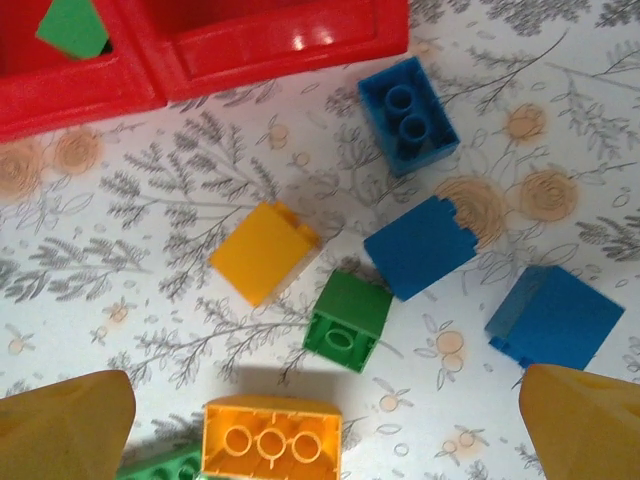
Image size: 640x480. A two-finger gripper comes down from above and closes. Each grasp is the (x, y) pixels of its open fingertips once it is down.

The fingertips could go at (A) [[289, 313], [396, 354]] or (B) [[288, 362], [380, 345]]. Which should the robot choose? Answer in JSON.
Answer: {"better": "A", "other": "finger_hits_object"}

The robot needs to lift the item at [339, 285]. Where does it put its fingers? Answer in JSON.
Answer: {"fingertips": [[300, 296], [398, 340]]}

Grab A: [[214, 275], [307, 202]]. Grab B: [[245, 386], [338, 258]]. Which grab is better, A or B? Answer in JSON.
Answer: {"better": "A", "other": "slips"}

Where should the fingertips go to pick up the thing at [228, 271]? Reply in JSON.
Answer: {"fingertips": [[239, 219], [308, 294]]}

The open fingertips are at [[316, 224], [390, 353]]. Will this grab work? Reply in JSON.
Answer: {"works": false, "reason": "slips"}

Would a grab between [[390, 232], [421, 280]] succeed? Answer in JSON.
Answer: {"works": false, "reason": "too_narrow"}

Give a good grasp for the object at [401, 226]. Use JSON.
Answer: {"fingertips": [[386, 203], [448, 297]]}

